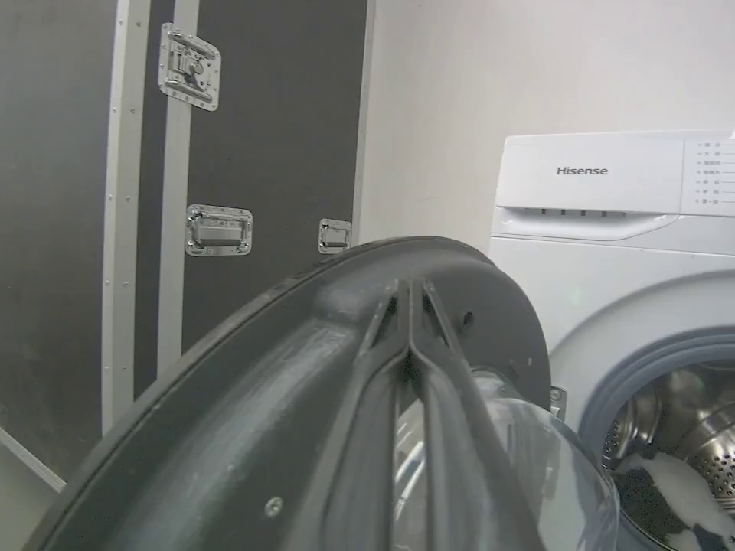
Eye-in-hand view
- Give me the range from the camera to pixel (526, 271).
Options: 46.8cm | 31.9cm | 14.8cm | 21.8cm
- 46.8cm
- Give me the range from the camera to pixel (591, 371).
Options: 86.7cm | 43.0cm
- 43.0cm
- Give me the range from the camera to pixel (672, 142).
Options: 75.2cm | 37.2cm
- 37.2cm
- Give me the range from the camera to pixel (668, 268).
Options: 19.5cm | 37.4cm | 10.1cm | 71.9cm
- 37.4cm
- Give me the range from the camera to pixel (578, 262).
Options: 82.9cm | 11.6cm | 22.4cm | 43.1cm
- 43.1cm
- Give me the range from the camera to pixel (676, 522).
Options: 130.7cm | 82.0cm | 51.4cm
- 51.4cm
